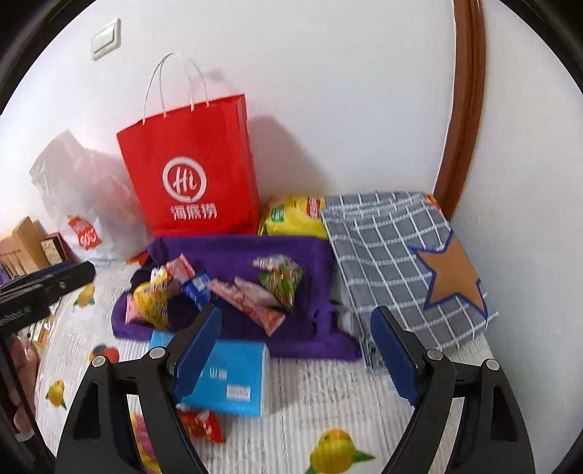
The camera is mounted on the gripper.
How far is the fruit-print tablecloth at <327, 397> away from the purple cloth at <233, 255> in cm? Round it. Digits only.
29
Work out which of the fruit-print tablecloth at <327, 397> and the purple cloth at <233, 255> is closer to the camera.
fruit-print tablecloth
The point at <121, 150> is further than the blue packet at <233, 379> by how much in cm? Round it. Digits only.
7
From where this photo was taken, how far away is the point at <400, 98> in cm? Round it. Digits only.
36
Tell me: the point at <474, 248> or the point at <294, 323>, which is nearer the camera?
point at <294, 323>
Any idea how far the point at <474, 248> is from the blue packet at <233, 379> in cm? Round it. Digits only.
56
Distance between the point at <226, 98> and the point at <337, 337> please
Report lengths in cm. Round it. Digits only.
43
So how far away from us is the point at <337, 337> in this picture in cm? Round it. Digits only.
27
